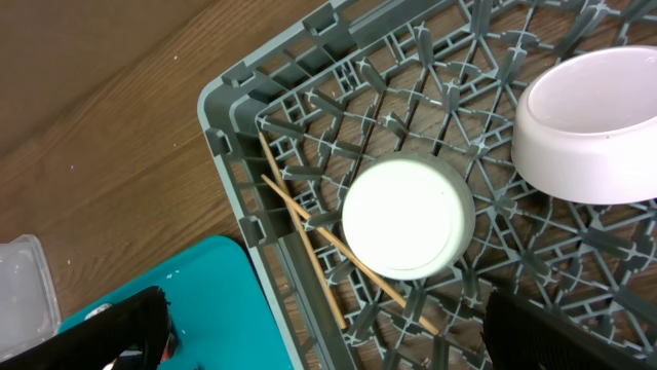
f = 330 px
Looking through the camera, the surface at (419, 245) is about 25.9 cm away.
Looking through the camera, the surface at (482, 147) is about 31.6 cm away.
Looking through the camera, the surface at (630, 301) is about 27.5 cm away.
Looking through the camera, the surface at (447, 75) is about 33.5 cm away.
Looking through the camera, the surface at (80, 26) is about 54.3 cm away.
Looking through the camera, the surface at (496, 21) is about 32.0 cm away.
